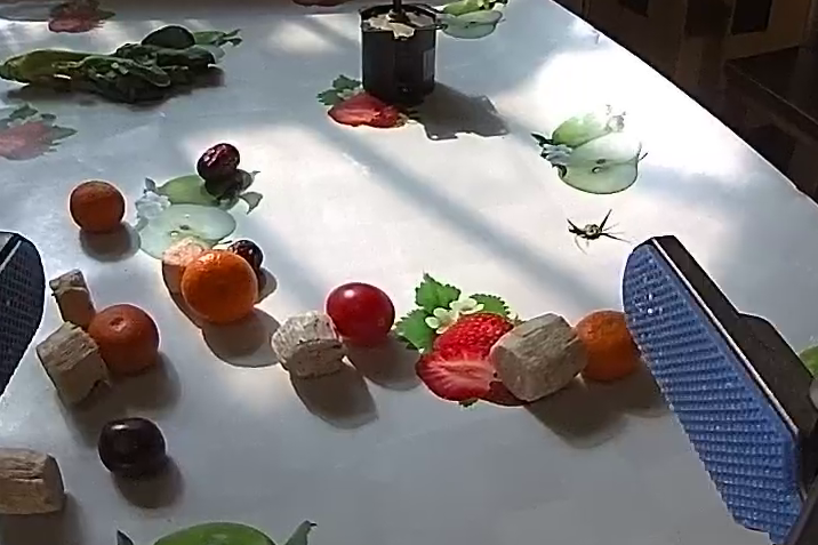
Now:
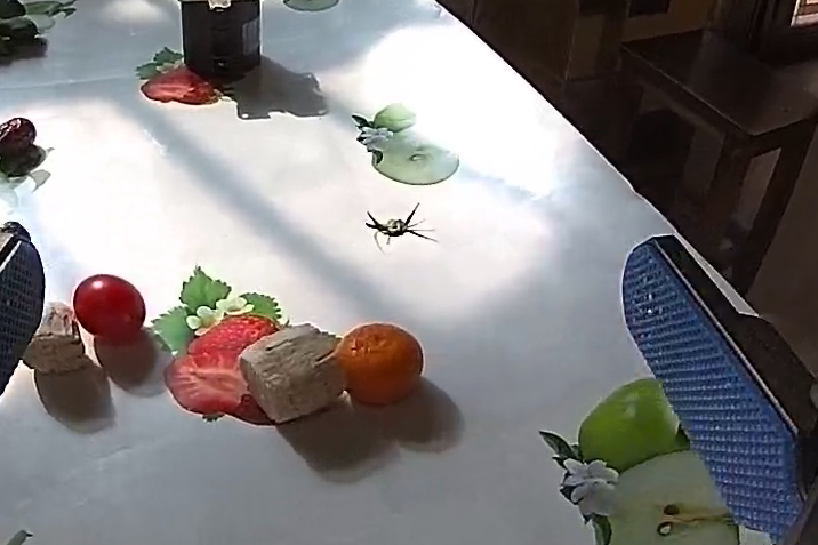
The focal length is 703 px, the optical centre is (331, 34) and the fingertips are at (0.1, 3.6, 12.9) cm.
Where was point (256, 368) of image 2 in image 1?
[515, 354]
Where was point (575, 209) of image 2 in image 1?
[748, 208]
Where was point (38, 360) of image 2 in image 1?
[300, 364]
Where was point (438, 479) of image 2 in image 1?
[665, 438]
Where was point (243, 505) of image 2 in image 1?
[506, 476]
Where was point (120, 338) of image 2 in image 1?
[371, 340]
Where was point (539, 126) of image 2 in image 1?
[708, 137]
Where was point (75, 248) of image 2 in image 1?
[310, 262]
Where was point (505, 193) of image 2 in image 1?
[683, 198]
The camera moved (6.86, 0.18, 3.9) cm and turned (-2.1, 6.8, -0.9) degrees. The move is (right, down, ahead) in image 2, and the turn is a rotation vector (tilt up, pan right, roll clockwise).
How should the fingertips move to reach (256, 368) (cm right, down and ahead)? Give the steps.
Match in image 1: (515, 354)
Lens distortion: too large to triangulate
Depth by eye ≈ 23.0 cm
Right of the camera ≈ -2.7 cm
Down from the camera ≈ 11.9 cm
Offset = (right, down, depth) - fingertips = (-2.7, 11.9, 23.0) - (0.1, 3.6, 12.9) = (-2.8, 8.3, 10.1) cm
Between the fingers? no
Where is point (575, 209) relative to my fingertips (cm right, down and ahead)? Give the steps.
Match in image 1: (748, 208)
Lens distortion: too large to triangulate
Depth by eye ≈ 31.7 cm
Right of the camera ≈ 11.7 cm
Down from the camera ≈ 8.4 cm
Offset = (right, down, depth) - fingertips = (11.7, 8.4, 31.7) - (0.1, 3.6, 12.9) = (11.6, 4.8, 18.8) cm
Between the fingers? no
